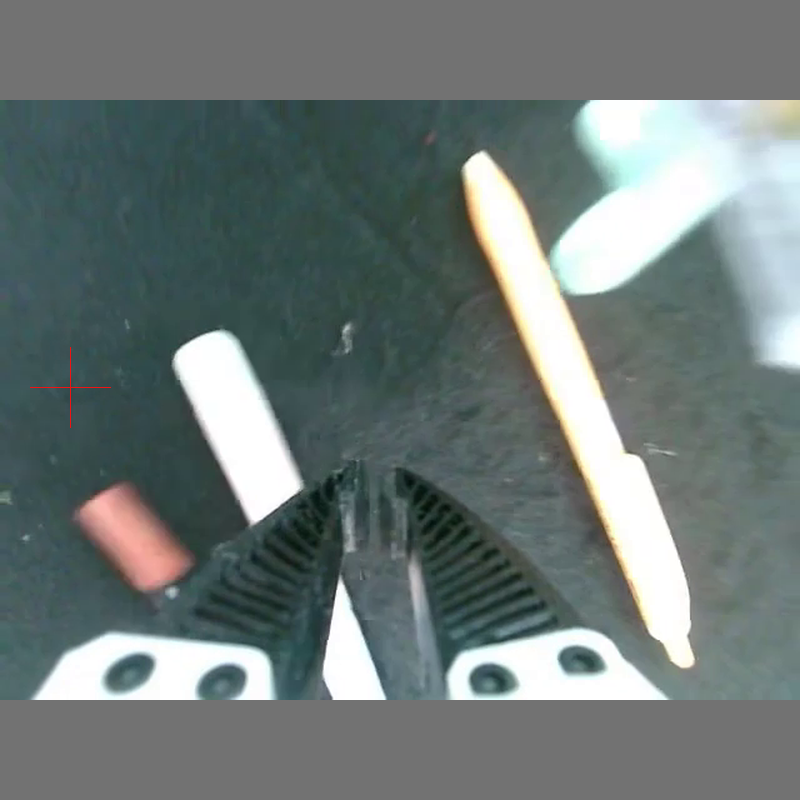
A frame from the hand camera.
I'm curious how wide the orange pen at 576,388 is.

Around 0.6 in.

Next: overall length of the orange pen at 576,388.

Around 6.4 in.

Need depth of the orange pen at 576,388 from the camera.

Around 6.2 in.

